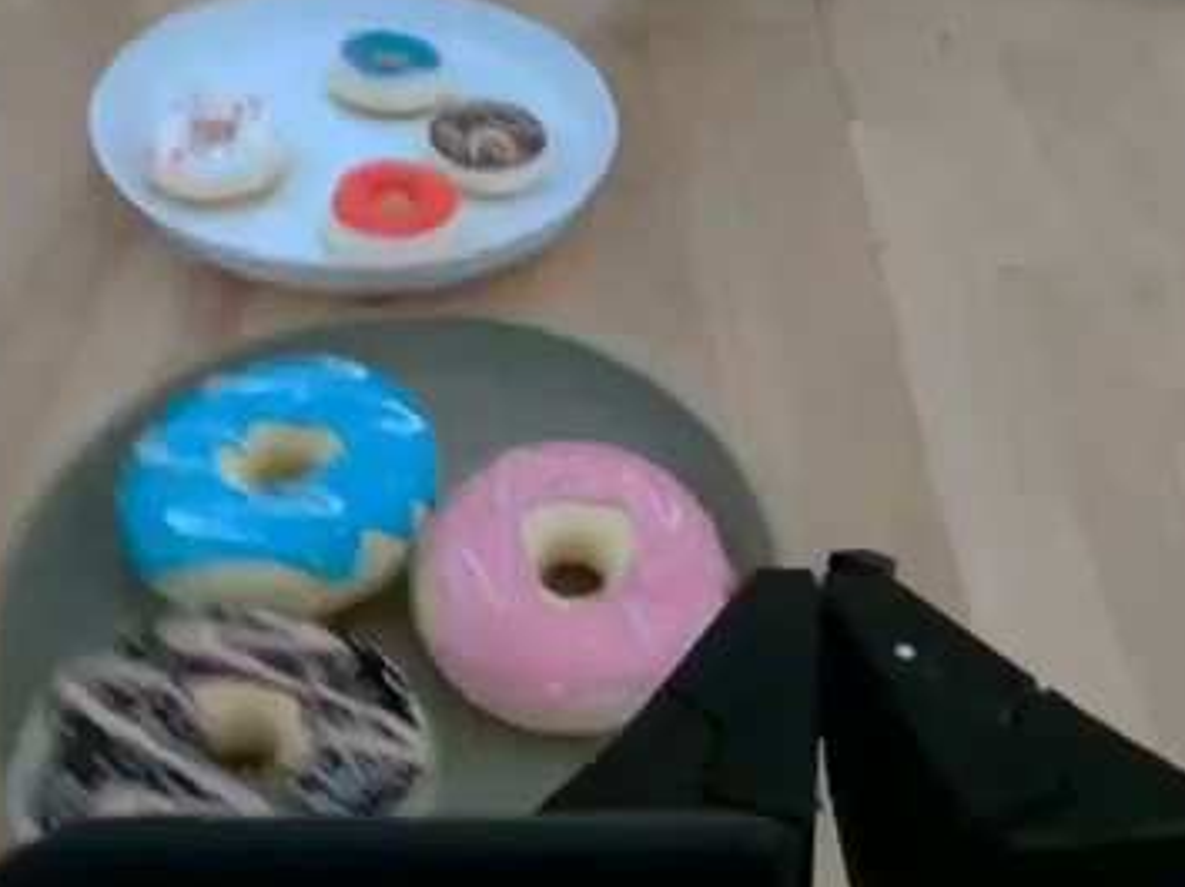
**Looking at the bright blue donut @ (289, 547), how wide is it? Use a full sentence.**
The estimated width of the bright blue donut @ (289, 547) is 3.1in.

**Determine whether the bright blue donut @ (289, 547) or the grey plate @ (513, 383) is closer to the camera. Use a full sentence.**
Between the bright blue donut @ (289, 547) and the grey plate @ (513, 383), the one closer to the camera is the bright blue donut.

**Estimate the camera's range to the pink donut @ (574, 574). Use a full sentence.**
Along the camera's viewing axis, the pink donut @ (574, 574) is 11.1in out.

